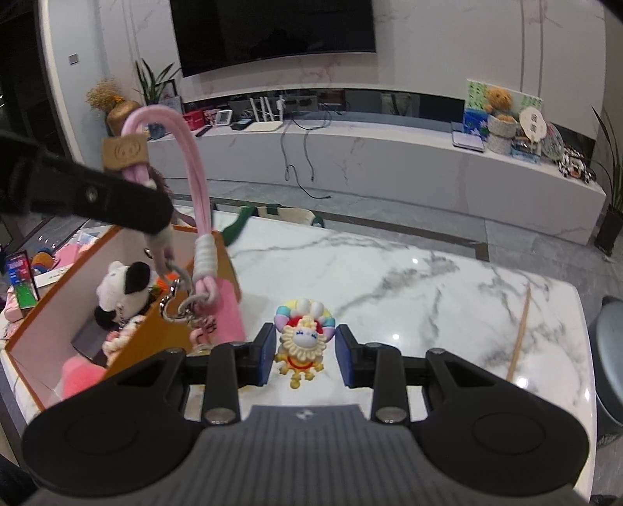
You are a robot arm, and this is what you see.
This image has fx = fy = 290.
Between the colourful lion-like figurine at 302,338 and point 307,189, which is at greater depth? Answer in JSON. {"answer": "point 307,189"}
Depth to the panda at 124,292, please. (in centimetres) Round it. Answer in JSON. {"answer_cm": 33}
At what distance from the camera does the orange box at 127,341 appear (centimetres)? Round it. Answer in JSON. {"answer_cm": 23}
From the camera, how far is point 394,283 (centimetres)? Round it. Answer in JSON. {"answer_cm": 40}
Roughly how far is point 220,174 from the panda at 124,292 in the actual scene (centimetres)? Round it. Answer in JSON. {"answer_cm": 150}
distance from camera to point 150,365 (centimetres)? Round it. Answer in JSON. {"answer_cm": 8}
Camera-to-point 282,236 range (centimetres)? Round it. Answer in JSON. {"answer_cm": 52}
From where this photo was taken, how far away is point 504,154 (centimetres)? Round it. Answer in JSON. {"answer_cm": 102}
